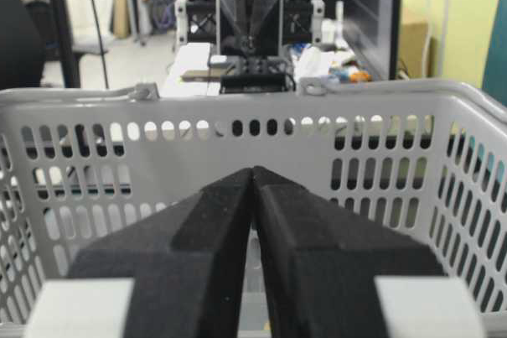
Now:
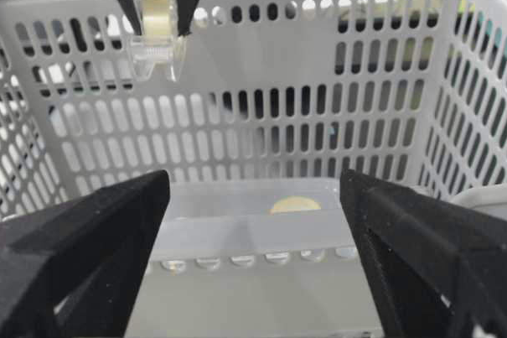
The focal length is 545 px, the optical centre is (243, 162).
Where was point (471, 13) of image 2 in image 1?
[463, 136]
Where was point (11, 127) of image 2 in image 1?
[4, 226]
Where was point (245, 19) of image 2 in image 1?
[246, 133]
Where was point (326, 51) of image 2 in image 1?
[322, 167]
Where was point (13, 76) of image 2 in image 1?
[13, 177]
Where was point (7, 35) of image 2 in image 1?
[12, 137]
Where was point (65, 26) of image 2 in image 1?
[70, 131]
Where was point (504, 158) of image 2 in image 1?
[501, 282]
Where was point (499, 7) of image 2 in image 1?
[489, 132]
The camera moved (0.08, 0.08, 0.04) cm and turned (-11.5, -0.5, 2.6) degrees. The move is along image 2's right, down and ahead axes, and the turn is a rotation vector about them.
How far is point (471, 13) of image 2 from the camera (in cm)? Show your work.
Match in image 1: (463, 136)
Lens distortion: small
Without the rotation = (463, 136) rotated by (11.5, 0.5, -2.6) degrees = (472, 13)
Shift in x = 472 - 471 = 1 px, too small to triangulate
Depth ≈ 43.9 cm
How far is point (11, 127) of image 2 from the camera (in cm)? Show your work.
Match in image 1: (4, 226)
Lens distortion: small
Without the rotation = (4, 226) rotated by (11.5, 0.5, -2.6) degrees = (12, 127)
Shift in x = 12 - 11 = 1 px, too small to triangulate
Depth ≈ 46.7 cm
